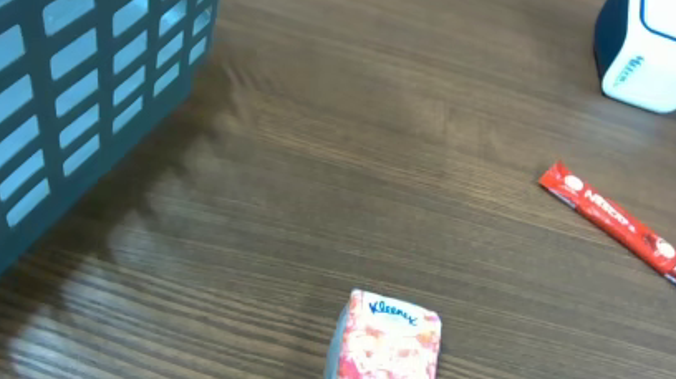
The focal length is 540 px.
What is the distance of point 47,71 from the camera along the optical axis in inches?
8.46

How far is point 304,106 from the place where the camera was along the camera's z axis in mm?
409

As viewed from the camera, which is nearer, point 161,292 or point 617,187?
point 161,292

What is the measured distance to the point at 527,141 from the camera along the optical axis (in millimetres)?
447

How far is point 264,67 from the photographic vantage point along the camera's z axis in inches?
16.71

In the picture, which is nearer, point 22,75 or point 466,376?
point 22,75

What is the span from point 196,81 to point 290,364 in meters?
0.218

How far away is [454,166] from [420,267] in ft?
0.329

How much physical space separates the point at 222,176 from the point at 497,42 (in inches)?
12.50

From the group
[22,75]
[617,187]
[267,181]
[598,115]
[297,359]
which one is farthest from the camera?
[598,115]

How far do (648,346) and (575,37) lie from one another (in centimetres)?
34.8

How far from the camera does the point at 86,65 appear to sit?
9.32 inches

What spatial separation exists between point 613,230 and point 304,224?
0.236 m

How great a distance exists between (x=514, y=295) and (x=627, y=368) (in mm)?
87

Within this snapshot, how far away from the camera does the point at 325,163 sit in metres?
0.380

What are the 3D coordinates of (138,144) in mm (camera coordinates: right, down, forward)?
(-127, -28, 352)

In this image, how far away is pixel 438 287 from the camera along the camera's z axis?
0.339 metres

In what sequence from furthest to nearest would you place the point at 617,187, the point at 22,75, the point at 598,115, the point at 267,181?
the point at 598,115, the point at 617,187, the point at 267,181, the point at 22,75

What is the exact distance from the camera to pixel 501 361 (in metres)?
0.316

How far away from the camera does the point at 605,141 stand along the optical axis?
47.3 centimetres

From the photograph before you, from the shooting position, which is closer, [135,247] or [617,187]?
[135,247]

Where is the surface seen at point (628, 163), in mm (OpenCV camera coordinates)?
(256, -23, 462)

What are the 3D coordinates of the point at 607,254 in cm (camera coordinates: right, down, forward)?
(20.2, 4.8, 39.1)
